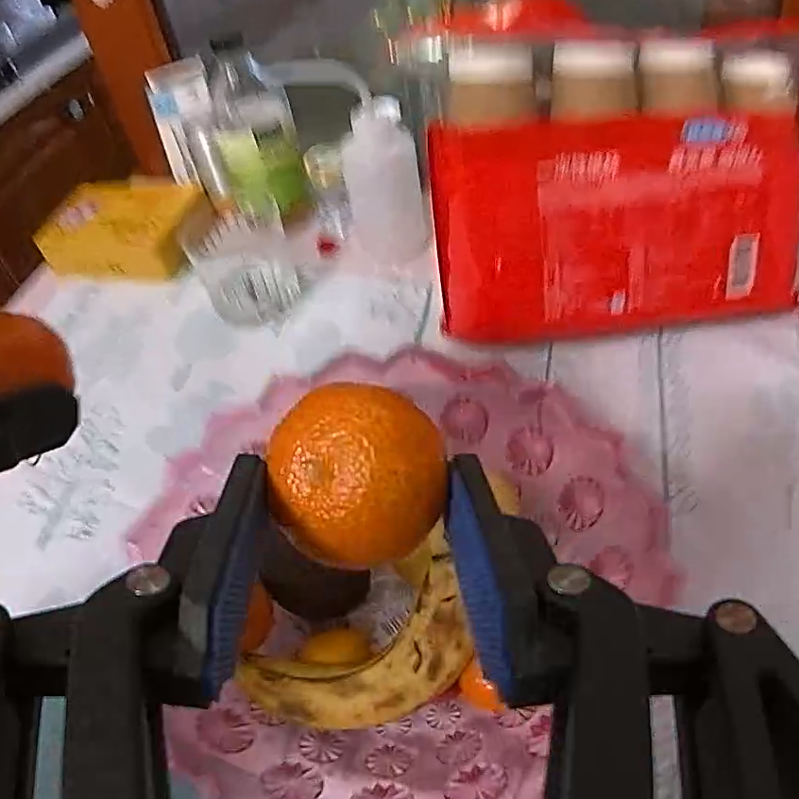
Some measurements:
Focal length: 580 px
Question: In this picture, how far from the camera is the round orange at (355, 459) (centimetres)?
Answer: Somewhere near 10.7 centimetres.

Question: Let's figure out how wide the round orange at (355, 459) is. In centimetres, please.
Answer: Somewhere near 3.6 centimetres.

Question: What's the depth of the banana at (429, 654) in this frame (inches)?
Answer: I'd estimate 8.5 inches.

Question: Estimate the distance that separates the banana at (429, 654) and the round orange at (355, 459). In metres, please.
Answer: It's about 0.164 metres.

